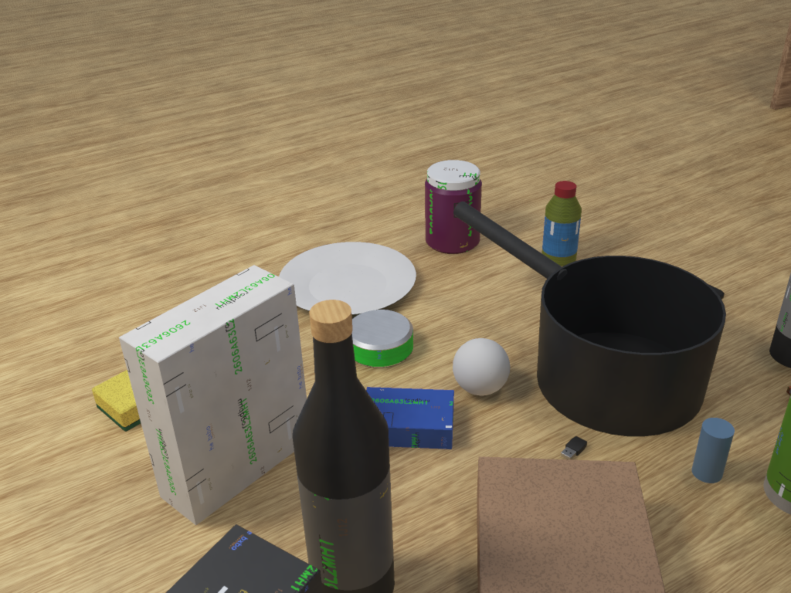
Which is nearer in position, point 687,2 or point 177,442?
point 177,442

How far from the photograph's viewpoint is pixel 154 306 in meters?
1.14

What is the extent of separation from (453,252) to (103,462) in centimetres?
58.4

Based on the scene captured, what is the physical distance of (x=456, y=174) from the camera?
3.918ft

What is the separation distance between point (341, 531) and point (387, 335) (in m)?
0.38

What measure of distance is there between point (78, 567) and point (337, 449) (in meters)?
0.33

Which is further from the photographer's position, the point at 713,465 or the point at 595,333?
the point at 595,333

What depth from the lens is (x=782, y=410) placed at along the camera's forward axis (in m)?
0.93

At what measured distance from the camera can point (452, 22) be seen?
232.6 cm

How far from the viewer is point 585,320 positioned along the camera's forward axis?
1047mm

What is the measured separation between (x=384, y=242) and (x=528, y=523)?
2.077 feet

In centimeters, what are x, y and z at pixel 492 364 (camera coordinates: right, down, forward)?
(10.9, 7.7, 92.8)

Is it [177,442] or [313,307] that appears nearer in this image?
[313,307]

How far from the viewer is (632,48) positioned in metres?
2.08

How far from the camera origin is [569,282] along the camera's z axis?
3.293 ft

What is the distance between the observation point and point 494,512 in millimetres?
744

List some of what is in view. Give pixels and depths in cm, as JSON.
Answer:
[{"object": "jar", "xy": [443, 201], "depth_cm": 119.3}, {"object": "can", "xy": [381, 338], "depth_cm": 100.9}]

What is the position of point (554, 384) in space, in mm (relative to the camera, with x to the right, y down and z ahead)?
(179, 100, 930)
